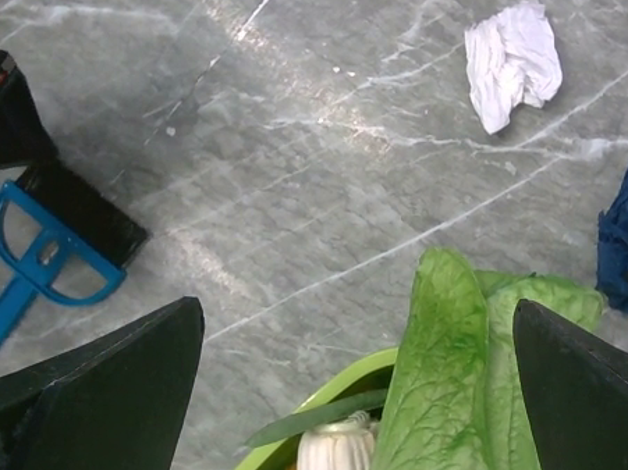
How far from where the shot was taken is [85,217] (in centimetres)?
40.0

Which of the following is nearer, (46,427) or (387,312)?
(46,427)

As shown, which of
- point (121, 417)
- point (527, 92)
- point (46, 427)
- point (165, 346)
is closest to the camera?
point (46, 427)

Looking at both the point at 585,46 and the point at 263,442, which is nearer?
the point at 263,442

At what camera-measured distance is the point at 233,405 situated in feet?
1.234

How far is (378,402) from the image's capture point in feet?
0.951

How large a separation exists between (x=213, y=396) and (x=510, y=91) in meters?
0.279

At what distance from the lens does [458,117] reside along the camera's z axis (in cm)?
35.0

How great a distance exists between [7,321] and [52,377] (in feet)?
1.183

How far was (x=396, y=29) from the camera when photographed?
0.360 meters

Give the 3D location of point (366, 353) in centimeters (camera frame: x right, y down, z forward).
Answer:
(3.5, 7.8, 35.8)

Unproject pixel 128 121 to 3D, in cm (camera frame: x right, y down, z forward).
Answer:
(-12.7, -7.9, 39.7)

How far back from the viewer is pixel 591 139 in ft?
1.091

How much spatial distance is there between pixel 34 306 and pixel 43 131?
123 mm

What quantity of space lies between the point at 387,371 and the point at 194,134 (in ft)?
0.696

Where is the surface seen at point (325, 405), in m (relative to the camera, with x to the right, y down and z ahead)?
(0.006, 0.088, 0.281)

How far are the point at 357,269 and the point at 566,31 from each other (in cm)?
20.5

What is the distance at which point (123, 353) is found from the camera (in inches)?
4.32

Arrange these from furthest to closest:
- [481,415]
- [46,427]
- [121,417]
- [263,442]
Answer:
[263,442], [481,415], [121,417], [46,427]

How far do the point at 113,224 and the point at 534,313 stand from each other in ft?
1.079

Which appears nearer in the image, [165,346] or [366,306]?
[165,346]

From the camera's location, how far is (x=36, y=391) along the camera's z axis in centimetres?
8.9

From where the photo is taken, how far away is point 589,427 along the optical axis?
0.093 meters
